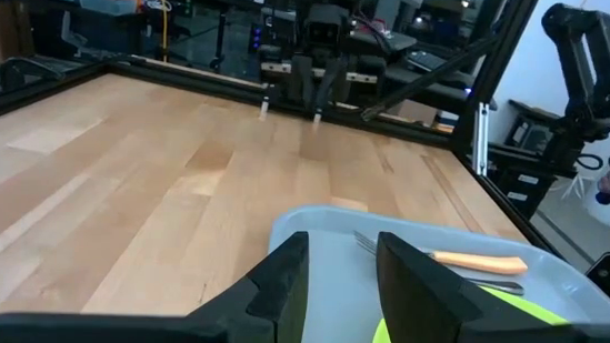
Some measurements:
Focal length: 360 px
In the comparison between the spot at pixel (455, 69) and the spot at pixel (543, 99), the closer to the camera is the spot at pixel (455, 69).
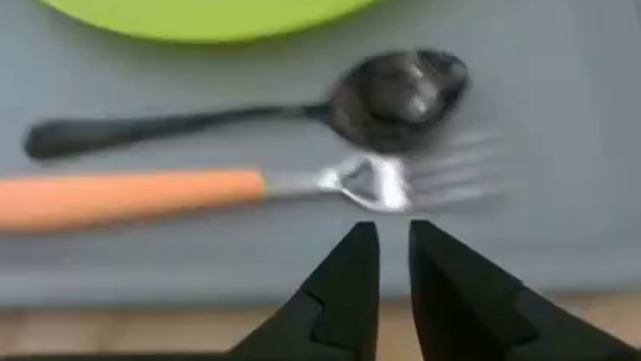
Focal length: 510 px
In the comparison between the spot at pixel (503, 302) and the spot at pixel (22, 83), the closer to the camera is the spot at pixel (503, 302).
